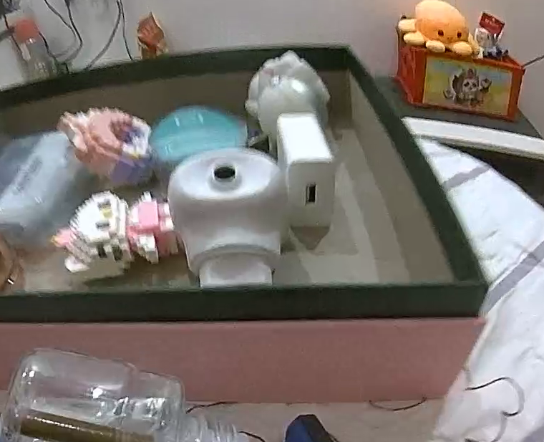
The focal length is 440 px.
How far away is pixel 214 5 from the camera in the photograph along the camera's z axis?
46.10 inches

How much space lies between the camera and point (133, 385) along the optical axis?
0.081m

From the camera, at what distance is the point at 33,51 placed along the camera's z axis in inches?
43.96

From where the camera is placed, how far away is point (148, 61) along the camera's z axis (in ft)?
0.986

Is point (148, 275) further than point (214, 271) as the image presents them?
Yes

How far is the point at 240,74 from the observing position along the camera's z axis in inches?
12.12

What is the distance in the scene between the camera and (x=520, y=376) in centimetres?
15.7

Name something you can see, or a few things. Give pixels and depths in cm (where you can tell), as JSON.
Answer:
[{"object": "teal case", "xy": [194, 133], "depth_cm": 24.0}, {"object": "clear plastic jar", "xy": [107, 433]}]

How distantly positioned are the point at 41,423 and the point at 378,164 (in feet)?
0.716

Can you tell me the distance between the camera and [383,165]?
237 mm

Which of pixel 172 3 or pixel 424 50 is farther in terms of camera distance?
pixel 172 3

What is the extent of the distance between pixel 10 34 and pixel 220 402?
1.331m

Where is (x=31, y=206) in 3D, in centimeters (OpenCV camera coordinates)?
(-12.1, -1.1, 20.2)

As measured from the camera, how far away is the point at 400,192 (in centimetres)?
20.9

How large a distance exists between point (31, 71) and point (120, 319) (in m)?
1.325

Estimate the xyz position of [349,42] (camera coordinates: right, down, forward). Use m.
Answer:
(0.253, -0.524, 1.221)

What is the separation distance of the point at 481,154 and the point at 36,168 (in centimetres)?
101.2

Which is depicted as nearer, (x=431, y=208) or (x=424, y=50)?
(x=431, y=208)
